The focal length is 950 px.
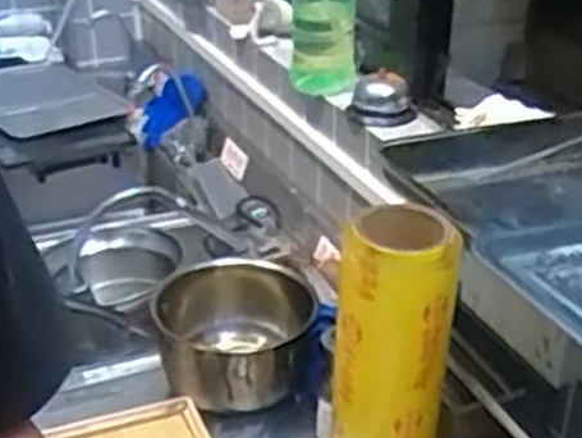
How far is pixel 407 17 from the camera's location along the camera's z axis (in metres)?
1.268

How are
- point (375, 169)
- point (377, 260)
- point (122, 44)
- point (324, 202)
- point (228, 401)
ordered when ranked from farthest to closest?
point (122, 44), point (324, 202), point (375, 169), point (228, 401), point (377, 260)

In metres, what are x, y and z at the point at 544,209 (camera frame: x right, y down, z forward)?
(0.273, -0.010, 1.008)

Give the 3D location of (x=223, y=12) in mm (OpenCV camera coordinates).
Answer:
(-119, -364, 1680)

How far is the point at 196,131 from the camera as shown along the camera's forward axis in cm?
166.5

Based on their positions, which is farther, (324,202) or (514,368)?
(324,202)

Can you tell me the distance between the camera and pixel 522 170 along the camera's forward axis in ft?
3.608

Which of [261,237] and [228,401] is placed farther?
[261,237]

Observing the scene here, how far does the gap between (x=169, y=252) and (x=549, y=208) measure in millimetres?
566

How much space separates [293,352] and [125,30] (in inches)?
44.98

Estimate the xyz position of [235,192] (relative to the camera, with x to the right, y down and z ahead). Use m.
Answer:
(-0.090, -0.043, 1.565)

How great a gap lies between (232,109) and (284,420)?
716 millimetres

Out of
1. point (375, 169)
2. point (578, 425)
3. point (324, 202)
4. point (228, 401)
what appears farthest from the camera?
point (324, 202)

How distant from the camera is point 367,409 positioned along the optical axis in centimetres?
86.7

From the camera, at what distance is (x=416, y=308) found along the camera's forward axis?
811 mm

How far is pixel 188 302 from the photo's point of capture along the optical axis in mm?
1089

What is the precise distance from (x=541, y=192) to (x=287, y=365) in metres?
0.345

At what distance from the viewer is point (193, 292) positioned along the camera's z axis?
3.594 feet

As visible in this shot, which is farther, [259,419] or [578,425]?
[259,419]

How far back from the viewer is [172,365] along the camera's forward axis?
104.6 cm

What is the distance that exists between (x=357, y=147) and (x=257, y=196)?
0.259 metres

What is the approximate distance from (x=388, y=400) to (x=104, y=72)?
1330 mm

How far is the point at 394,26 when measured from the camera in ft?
4.242
